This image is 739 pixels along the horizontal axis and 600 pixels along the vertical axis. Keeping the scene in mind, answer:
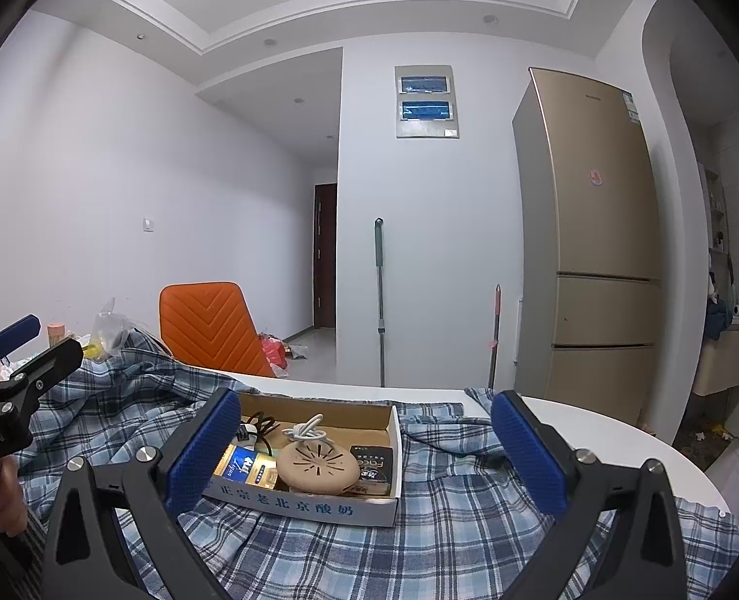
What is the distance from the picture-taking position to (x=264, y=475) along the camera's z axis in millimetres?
239

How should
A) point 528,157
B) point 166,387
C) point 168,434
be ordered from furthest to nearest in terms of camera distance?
point 528,157 > point 166,387 > point 168,434

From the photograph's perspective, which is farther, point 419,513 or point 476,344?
point 476,344

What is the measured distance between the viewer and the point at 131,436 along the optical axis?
245 millimetres

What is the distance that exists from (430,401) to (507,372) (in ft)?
3.601

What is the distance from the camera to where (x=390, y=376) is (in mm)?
1517

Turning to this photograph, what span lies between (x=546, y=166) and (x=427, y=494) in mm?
1092

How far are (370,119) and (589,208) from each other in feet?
3.878

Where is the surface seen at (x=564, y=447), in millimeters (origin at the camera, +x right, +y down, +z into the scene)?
(60, 45, 68)

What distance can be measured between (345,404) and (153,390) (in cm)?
30.1

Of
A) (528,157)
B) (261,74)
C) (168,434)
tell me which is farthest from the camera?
(261,74)

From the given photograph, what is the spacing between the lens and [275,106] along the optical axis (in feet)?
7.211

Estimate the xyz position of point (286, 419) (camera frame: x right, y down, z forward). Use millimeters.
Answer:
(-117, 170, 389)

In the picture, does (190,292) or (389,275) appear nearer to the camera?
(190,292)

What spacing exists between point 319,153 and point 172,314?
343.8 centimetres

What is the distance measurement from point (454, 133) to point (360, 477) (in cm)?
155.4

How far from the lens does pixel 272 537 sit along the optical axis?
0.607ft

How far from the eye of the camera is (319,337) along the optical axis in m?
3.992

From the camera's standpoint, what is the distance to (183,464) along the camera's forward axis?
63 mm

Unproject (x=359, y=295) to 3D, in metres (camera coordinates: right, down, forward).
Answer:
(-0.050, -0.021, 1.515)

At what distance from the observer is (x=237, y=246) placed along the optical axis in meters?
2.570

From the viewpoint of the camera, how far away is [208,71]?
1.474 metres

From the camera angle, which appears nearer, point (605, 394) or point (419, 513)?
point (419, 513)
